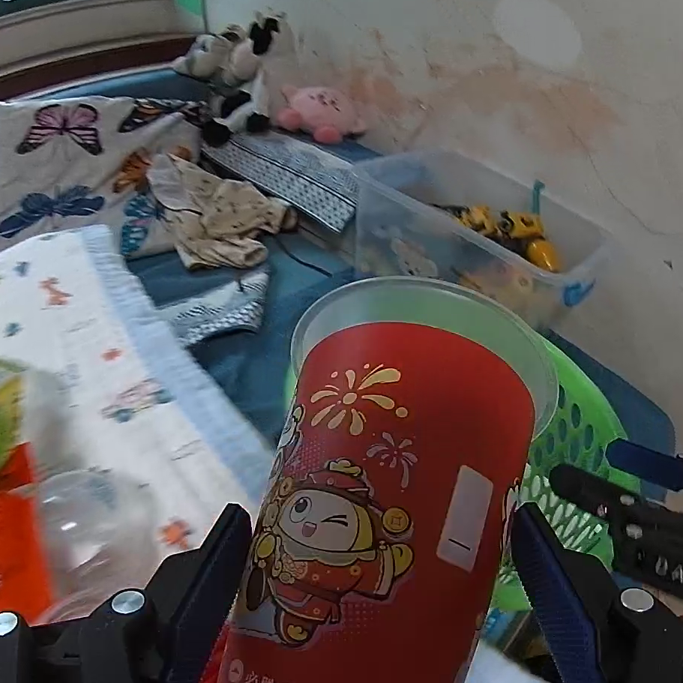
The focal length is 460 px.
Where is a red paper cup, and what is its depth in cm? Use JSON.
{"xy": [380, 528], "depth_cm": 9.3}
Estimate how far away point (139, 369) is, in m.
0.30
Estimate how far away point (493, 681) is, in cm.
19.9
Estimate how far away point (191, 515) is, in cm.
23.6
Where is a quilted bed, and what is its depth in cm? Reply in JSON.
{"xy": [95, 303], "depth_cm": 33.6}
